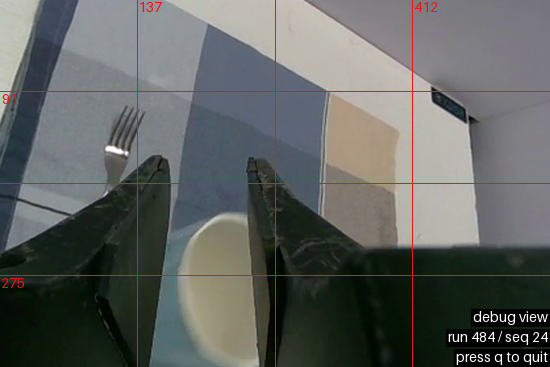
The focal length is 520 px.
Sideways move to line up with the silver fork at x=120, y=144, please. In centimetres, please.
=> left by 10.1 centimeters
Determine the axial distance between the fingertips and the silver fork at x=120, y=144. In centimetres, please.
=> 21.9 centimeters
